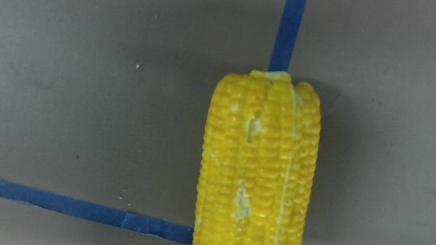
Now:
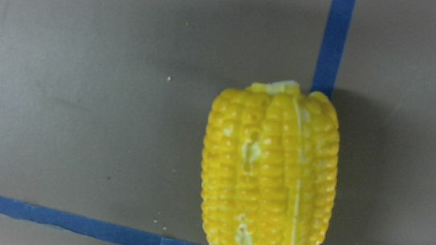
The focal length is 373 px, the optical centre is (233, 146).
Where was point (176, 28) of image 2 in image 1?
[146, 20]
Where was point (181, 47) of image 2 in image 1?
[150, 38]
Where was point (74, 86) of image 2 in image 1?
[47, 69]
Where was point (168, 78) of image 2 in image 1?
[137, 65]
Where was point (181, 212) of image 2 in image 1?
[145, 189]
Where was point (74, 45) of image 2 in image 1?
[48, 31]
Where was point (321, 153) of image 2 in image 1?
moved
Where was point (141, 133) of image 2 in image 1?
[110, 116]
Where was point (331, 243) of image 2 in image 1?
hidden
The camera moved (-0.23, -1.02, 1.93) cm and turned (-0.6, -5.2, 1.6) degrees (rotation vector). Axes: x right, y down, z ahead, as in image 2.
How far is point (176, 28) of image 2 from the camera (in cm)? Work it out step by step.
Same point in image 1: (146, 20)
Lens distortion: small
Without the rotation = (146, 20) rotated by (0.6, 5.2, -1.6) degrees = (177, 20)
Disparity in y = 20 - 28 = -8 px, too small to triangulate
Depth: about 16.9 cm
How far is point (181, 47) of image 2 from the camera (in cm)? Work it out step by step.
Same point in image 1: (150, 38)
Lens distortion: small
Without the rotation = (150, 38) rotated by (0.6, 5.2, -1.6) degrees = (182, 37)
Disparity in y = 37 - 47 = -10 px
Pixels from centre = 37 - 146 = -109 px
Depth = (focal length * move down - pixels from centre * move ahead) / disparity = (373 * (-1.02) - (-109) * 1.93) / (-10) = (-380.46 - (-210.37)) / (-10) = -170.09 / (-10) = 17.0 cm
